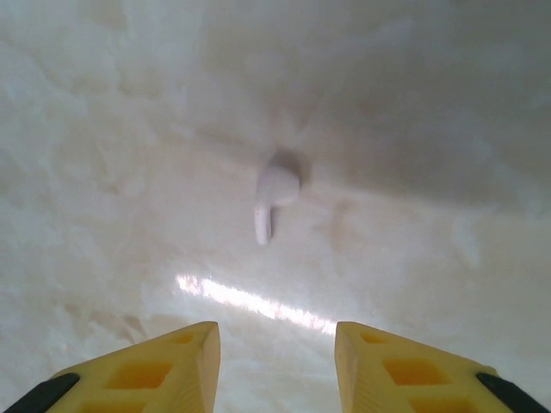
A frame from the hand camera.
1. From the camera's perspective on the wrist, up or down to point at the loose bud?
Up
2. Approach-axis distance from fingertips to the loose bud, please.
6 cm
